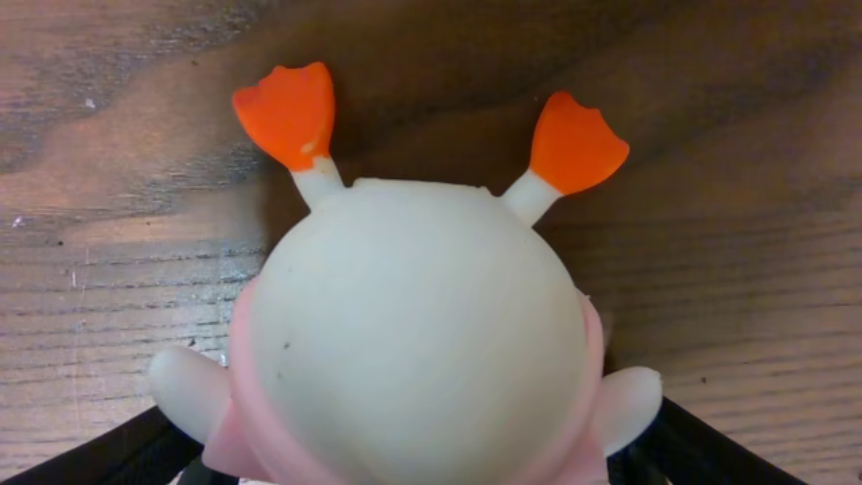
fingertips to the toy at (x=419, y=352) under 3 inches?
Yes
